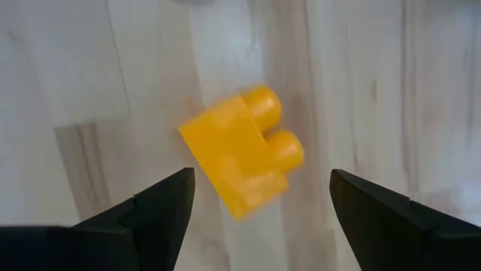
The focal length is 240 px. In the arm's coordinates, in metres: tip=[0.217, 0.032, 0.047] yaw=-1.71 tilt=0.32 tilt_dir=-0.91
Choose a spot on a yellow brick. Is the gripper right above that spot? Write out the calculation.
Yellow brick: pixel (242, 149)
Where the gripper would land: (247, 164)
Error right in the image ≈ -0.003 m
Error up in the image ≈ 0.009 m
Image right, in the arm's axes = (cos(yaw), sin(yaw)) = (cos(-1.71), sin(-1.71)) = (-0.139, -0.990)
Image up, in the arm's axes = (-sin(yaw), cos(yaw)) = (0.990, -0.139)
Move = error right × image right + error up × image up = -0.003 × (-0.139, -0.990) + 0.009 × (0.990, -0.139) = (0.009, 0.002) m
New position = tip + move = (0.217, 0.032) + (0.009, 0.002) = (0.226, 0.034) m
Length of the move = √(0.009² + 0.002²) = 0.009 m
Lined up (within 0.02 m)? 0.009 < 0.02, so yes
